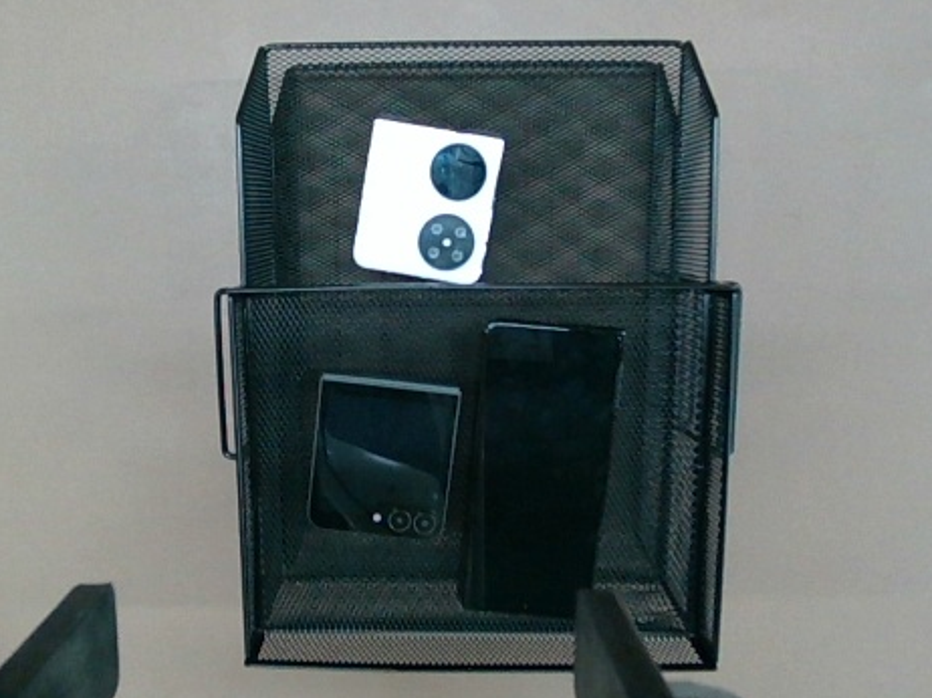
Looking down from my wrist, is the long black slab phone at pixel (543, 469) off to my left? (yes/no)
No.
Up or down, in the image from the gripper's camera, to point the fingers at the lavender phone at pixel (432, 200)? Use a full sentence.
From the wrist cam's viewpoint, getting the tool on the lavender phone at pixel (432, 200) means going up.
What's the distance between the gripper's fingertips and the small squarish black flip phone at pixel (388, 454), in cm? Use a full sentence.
The distance from the fingertips to the small squarish black flip phone at pixel (388, 454) is 23.7 cm.
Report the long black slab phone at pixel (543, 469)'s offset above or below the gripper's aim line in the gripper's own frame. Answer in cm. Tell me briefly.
It's 4.7 cm down.
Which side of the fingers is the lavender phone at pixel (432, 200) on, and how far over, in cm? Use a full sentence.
The left/right displacement of the lavender phone at pixel (432, 200) relative to the tool tip is 2.9 cm right.
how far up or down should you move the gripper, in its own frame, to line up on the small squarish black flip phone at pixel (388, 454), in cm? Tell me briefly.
Move 3.6 cm down.
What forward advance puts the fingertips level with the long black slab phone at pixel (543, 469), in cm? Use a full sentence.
The gripper's remaining advance to be level with the long black slab phone at pixel (543, 469) is 24.5 cm.
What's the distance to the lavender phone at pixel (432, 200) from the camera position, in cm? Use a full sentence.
Along the camera's viewing axis, the lavender phone at pixel (432, 200) is 43.9 cm out.
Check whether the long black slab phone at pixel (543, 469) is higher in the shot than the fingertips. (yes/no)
Yes.
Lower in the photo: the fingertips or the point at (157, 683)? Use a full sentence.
The point at (157, 683) is lower in the photo.
